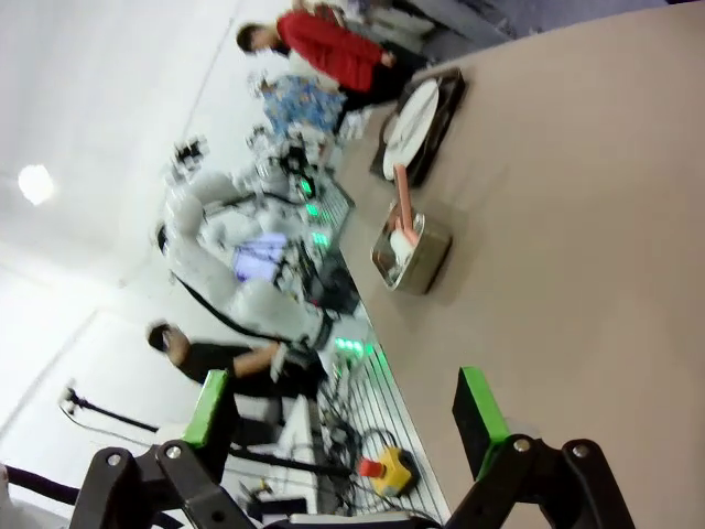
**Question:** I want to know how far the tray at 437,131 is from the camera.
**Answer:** 751 mm

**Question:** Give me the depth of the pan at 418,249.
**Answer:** 566 mm

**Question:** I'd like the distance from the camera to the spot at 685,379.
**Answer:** 200 mm

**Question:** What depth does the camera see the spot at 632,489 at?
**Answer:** 205 mm

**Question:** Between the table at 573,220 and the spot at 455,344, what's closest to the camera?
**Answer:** the table at 573,220

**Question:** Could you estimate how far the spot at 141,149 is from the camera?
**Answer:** 4508 mm

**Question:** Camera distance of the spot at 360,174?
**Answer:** 2162 mm

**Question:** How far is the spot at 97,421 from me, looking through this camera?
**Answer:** 2409 mm

